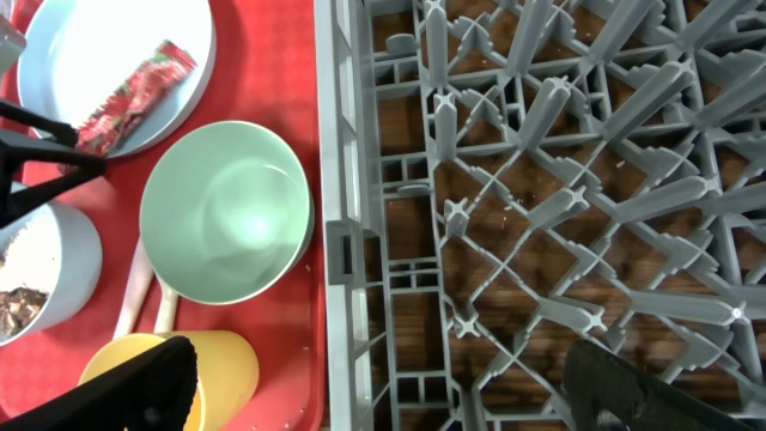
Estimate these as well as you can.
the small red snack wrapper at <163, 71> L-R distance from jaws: 175 millimeters to the left
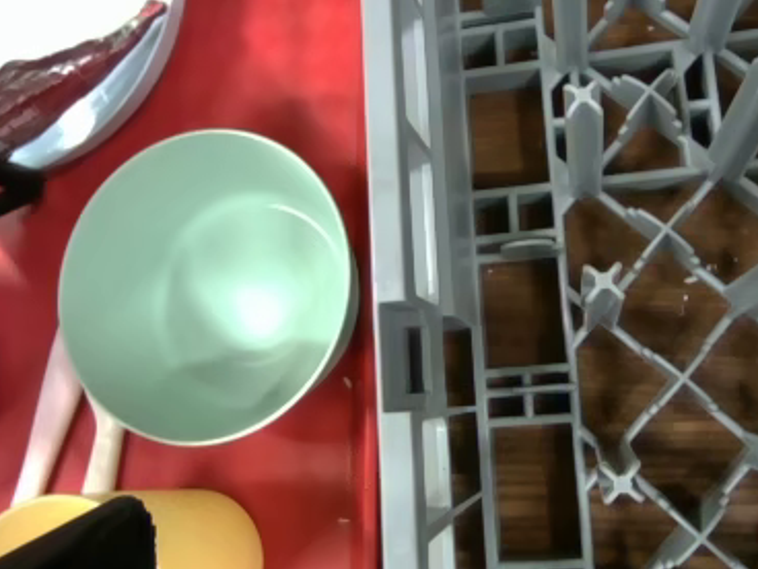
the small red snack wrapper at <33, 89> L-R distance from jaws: 191 millimeters to the left
